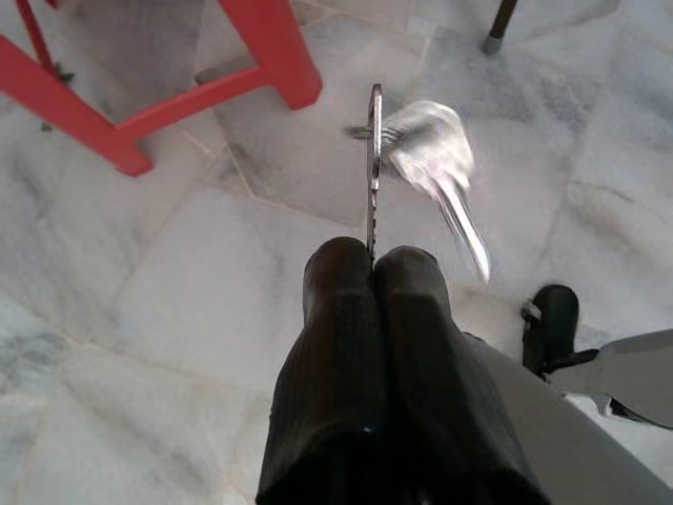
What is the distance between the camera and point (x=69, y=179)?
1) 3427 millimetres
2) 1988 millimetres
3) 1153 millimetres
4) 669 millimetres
4
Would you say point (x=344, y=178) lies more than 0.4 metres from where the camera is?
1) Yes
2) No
1
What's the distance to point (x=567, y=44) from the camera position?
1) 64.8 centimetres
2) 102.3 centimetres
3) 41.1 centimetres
1
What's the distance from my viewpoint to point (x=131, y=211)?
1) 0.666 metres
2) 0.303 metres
1
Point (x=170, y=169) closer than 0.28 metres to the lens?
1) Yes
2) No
2
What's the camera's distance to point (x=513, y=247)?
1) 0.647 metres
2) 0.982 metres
1
